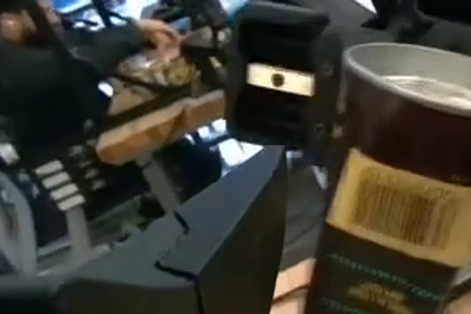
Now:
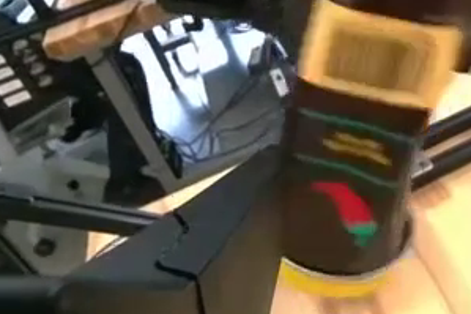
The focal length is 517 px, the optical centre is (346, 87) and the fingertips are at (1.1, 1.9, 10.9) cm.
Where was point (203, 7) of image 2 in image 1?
[266, 135]
